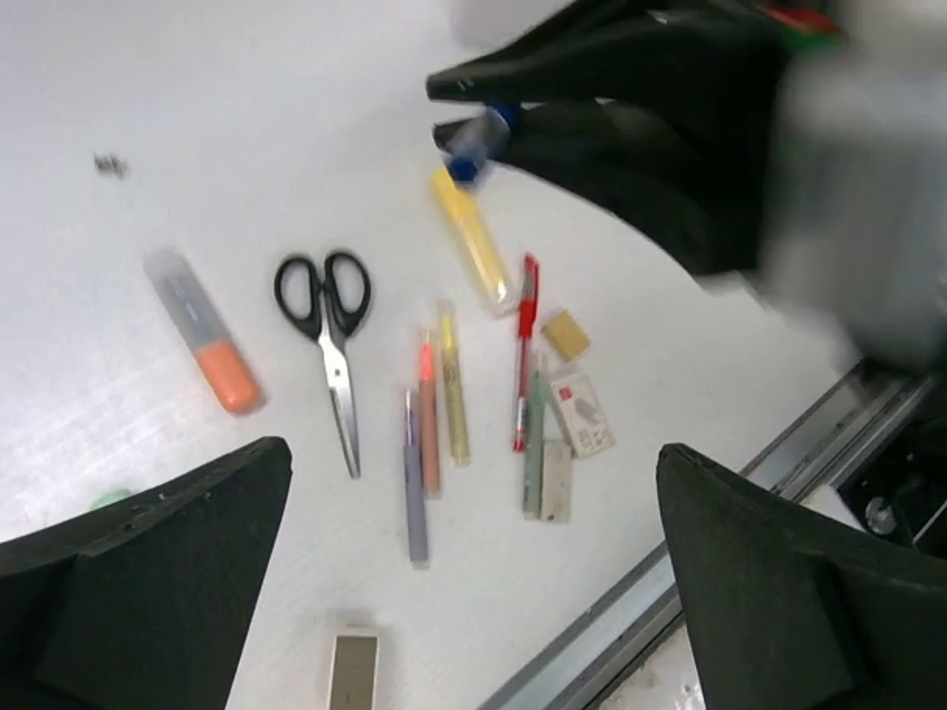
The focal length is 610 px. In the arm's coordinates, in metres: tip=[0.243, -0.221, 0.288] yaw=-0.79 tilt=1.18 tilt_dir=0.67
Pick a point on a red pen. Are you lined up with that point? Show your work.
Red pen: pixel (531, 268)
Where the gripper would land if lowered straight down: (377, 517)
Offset right in the picture ≈ 0.104 m
Offset up in the picture ≈ 0.184 m
Picture right, in the arm's axes = (cos(yaw), sin(yaw)) = (cos(-0.79), sin(-0.79)) = (0.704, -0.710)
Picture up, in the arm's axes = (-sin(yaw), cos(yaw)) = (0.710, 0.704)
Move = offset right × picture right + offset up × picture up = 0.104 × (0.704, -0.710) + 0.184 × (0.710, 0.704) = (0.204, 0.056) m
Goal = tip + move = (0.243, -0.221) + (0.204, 0.056) = (0.447, -0.165) m
Length of the move = √(0.204² + 0.056²) = 0.212 m
Lined up (within 0.02 m)? 0.212 ≥ 0.02, so no
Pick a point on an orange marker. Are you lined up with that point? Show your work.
Orange marker: pixel (181, 295)
Where the gripper would land if lowered straight down: (377, 517)
Offset right in the picture ≈ -0.134 m
Offset up in the picture ≈ 0.135 m
Picture right, in the arm's axes = (cos(yaw), sin(yaw)) = (cos(-0.79), sin(-0.79)) = (0.704, -0.710)
Picture up, in the arm's axes = (-sin(yaw), cos(yaw)) = (0.710, 0.704)
Move = offset right × picture right + offset up × picture up = -0.134 × (0.704, -0.710) + 0.135 × (0.710, 0.704) = (0.002, 0.190) m
Goal = tip + move = (0.243, -0.221) + (0.002, 0.190) = (0.245, -0.031) m
Length of the move = √(0.002² + 0.190²) = 0.190 m
Lined up (within 0.02 m)? 0.190 ≥ 0.02, so no
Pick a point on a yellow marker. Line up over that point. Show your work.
Yellow marker: pixel (447, 335)
Where the gripper would land if lowered straight down: (377, 517)
Offset right in the picture ≈ 0.042 m
Offset up in the picture ≈ 0.126 m
Picture right, in the arm's axes = (cos(yaw), sin(yaw)) = (cos(-0.79), sin(-0.79)) = (0.704, -0.710)
Picture up, in the arm's axes = (-sin(yaw), cos(yaw)) = (0.710, 0.704)
Move = offset right × picture right + offset up × picture up = 0.042 × (0.704, -0.710) + 0.126 × (0.710, 0.704) = (0.119, 0.059) m
Goal = tip + move = (0.243, -0.221) + (0.119, 0.059) = (0.362, -0.162) m
Length of the move = √(0.119² + 0.059²) = 0.133 m
Lined up already (within 0.02 m)? 0.133 ≥ 0.02, so no
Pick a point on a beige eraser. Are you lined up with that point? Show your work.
Beige eraser: pixel (563, 330)
Where the gripper would land if lowered straight down: (377, 517)
Offset right in the picture ≈ 0.126 m
Offset up in the picture ≈ 0.136 m
Picture right, in the arm's axes = (cos(yaw), sin(yaw)) = (cos(-0.79), sin(-0.79)) = (0.704, -0.710)
Picture up, in the arm's axes = (-sin(yaw), cos(yaw)) = (0.710, 0.704)
Move = offset right × picture right + offset up × picture up = 0.126 × (0.704, -0.710) + 0.136 × (0.710, 0.704) = (0.185, 0.006) m
Goal = tip + move = (0.243, -0.221) + (0.185, 0.006) = (0.428, -0.215) m
Length of the move = √(0.185² + 0.006²) = 0.185 m
Lined up (within 0.02 m)? 0.185 ≥ 0.02, so no
